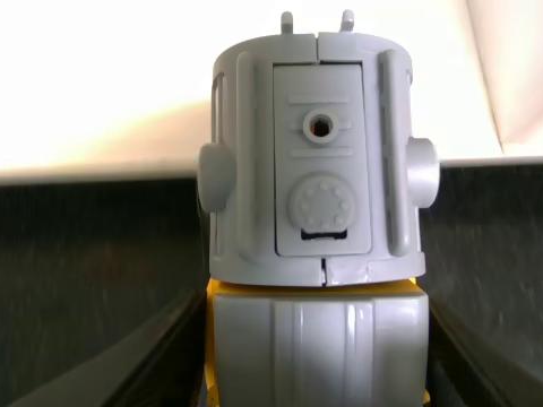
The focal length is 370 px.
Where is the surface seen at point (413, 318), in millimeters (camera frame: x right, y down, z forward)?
(27, 22, 67)

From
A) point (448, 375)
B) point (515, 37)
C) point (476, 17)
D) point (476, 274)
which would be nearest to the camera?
point (448, 375)

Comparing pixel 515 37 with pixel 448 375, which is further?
pixel 515 37

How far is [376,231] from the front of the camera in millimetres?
68

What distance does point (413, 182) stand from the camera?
70 millimetres

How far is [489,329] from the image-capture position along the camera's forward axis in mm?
214

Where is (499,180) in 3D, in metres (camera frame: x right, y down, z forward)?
(0.157, -0.016, 0.241)

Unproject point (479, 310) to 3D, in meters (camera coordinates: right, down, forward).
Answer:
(0.128, 0.066, 0.218)

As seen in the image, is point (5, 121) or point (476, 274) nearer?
point (5, 121)

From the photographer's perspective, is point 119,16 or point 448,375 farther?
point 119,16

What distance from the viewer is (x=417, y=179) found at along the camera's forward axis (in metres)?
0.071

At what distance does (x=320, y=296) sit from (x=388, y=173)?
27mm

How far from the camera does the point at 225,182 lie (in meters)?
0.074

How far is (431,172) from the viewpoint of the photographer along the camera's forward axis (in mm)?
72

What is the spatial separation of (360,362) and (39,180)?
162 millimetres

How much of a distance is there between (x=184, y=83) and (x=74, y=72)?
52mm

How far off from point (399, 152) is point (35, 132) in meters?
0.164

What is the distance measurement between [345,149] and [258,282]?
3.0 cm

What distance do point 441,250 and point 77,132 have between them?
215 millimetres

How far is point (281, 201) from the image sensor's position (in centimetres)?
6.9

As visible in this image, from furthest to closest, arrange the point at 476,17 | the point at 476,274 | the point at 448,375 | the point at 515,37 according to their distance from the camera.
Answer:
the point at 476,274
the point at 476,17
the point at 515,37
the point at 448,375

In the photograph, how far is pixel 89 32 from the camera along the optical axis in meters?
0.183

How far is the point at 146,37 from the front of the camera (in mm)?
182
